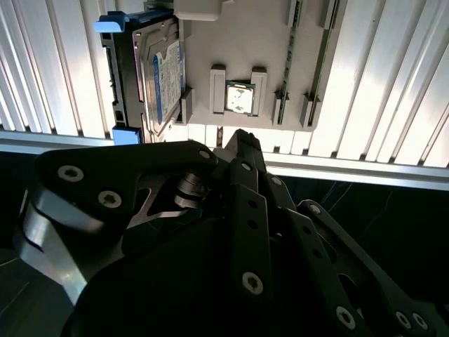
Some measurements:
### Which way should someone move the disk so it appears centred left-to-right in the photo, with the camera unchanged?
right

### Does the small chip stay within the width that fits between gripper fingers opened to 2cm?
No

### The disk is where the small chip has to end up. Which way does it move, left or right?
left

### From the grey holder at (231, 42), which vertical direction in the image leads to the small chip? Say up or down.
down

### For the grey holder at (231, 42) to reach the disk, which depth direction relative to the camera is needed: farther or closer?
closer

### Is the grey holder at (231, 42) on the right-hand or left-hand side of the disk in this picture?
right

### The disk is staying where it is; to get the small chip there, must it go farther from the camera or closer to it?
closer

